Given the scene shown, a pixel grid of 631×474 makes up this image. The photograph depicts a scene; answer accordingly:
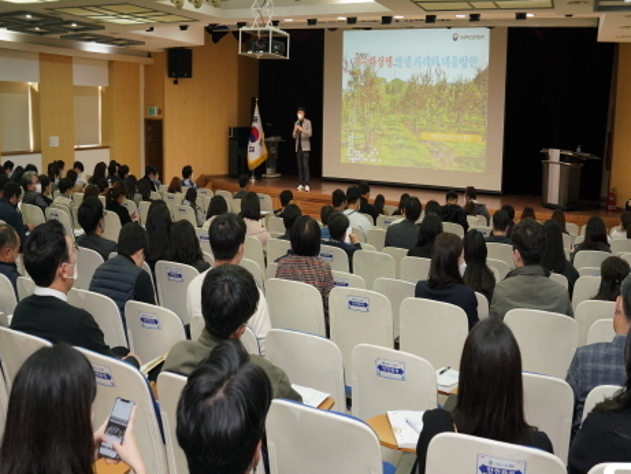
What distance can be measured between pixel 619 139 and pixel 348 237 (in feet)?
32.0

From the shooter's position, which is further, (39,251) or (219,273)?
(39,251)

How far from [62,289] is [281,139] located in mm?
14462

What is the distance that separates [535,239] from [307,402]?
2.44 meters

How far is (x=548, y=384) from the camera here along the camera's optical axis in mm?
2879

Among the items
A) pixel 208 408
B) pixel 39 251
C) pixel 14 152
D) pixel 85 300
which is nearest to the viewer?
pixel 208 408

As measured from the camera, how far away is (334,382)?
11.4 ft

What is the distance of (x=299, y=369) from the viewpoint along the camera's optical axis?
356 centimetres

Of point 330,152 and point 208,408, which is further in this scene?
point 330,152

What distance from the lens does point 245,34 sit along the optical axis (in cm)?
1620

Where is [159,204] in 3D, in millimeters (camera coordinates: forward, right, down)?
(6787, -1455, -299)

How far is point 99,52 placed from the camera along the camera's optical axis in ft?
52.4

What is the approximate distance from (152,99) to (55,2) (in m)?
8.10

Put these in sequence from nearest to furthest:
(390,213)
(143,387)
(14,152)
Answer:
1. (143,387)
2. (390,213)
3. (14,152)

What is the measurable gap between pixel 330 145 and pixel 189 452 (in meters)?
15.6

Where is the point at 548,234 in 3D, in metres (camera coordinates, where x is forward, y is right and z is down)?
(6.11, 1.98, -0.02)

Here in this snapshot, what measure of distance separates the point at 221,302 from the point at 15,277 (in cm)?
291

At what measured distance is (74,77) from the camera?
53.9 feet

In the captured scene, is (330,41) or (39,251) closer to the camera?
(39,251)

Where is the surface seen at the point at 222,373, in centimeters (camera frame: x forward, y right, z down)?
(168, -22, 32)

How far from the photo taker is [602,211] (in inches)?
526

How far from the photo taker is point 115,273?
484 centimetres

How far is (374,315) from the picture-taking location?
14.6 feet
